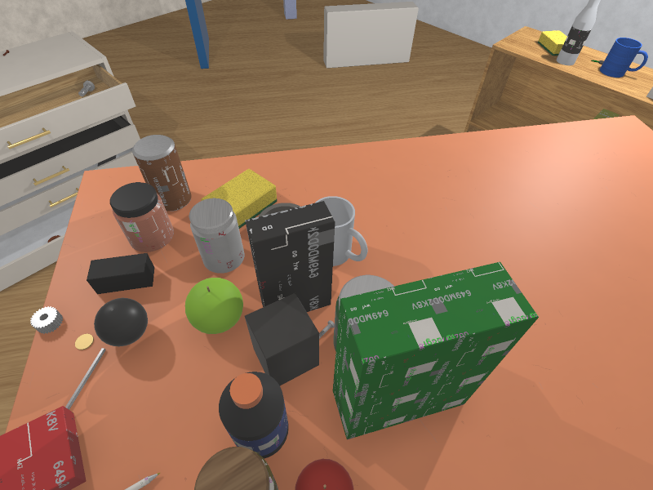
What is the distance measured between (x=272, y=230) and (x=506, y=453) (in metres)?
0.382

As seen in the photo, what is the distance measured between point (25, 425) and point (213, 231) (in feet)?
1.015

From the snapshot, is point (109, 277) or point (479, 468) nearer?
point (479, 468)

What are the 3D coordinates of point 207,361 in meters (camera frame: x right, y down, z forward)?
(-0.161, 0.158, 0.539)

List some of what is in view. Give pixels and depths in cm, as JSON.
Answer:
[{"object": "bottle", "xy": [255, 413], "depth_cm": 38.7}, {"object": "gear", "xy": [46, 319], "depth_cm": 55.6}, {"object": "can", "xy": [162, 170], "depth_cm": 64.5}, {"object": "box", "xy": [294, 255], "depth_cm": 47.7}]

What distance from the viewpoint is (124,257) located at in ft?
1.970

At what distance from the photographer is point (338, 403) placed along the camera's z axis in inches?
19.15

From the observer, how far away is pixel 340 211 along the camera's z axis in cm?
63.3

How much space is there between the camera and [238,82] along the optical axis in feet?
8.320

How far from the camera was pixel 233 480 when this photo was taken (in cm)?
36.2

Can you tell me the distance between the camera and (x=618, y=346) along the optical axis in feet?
1.849

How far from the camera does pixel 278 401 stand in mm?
408

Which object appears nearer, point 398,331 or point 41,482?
point 398,331

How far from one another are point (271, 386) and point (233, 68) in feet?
8.762

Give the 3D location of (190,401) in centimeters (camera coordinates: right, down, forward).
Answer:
(-17.3, 19.8, 50.5)

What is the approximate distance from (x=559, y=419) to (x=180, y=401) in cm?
47.8

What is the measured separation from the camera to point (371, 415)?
0.425 m
